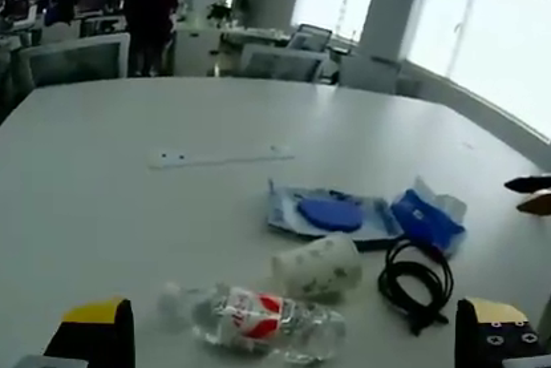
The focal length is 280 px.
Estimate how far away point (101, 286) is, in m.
0.24
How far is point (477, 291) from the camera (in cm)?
35.4
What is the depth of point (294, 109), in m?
0.82
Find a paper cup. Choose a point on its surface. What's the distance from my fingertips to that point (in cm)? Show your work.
Where the fingertips would meet: at (301, 279), depth ≈ 12.4 cm
Paper cup: at (323, 267), depth ≈ 28.9 cm
Ahead = object depth − fingertip depth = 28.9 − 12.4 = 16.5 cm
Right of the fingertips ≈ 2.0 cm
Down from the fingertips ≈ 5.3 cm
Straight-line distance = √(ahead² + right² + down²) = √(16.5² + 2.0² + 5.3²) = 17.4 cm
